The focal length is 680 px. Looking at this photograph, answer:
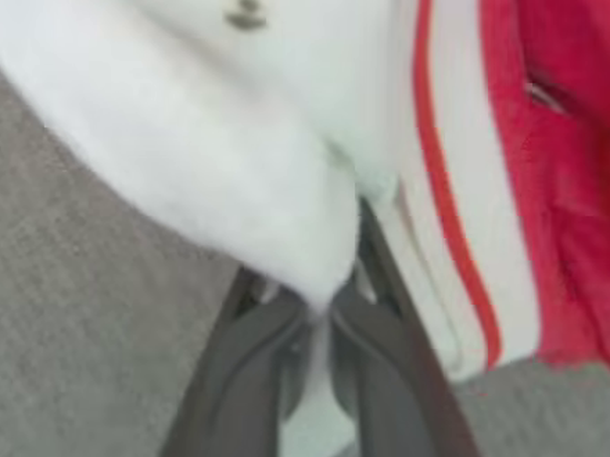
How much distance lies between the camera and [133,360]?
0.146 metres

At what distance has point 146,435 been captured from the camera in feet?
0.491

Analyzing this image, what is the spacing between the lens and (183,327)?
0.144 meters

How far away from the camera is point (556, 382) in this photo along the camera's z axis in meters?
0.150

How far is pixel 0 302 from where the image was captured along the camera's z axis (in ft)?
0.470

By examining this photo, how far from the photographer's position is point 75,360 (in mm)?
146

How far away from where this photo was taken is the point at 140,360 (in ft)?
0.478

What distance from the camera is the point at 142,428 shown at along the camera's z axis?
0.490 ft

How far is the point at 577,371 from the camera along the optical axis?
15.0 cm
